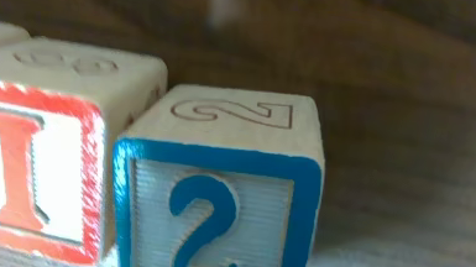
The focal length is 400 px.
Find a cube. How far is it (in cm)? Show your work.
Position in the image: (220, 152)
Edge pixels: (115, 191), (317, 211)
Apparent size = sqrt((317 - 115)**2 + (211 - 191)**2) = 203 px
Real size ~ 2.9 cm
Depth = focal length * real size / apparent size = 400 * 2.9 / 203 = 5.7 cm
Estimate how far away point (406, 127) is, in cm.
7.8
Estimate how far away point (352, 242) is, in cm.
9.0
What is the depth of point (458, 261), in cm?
8.7
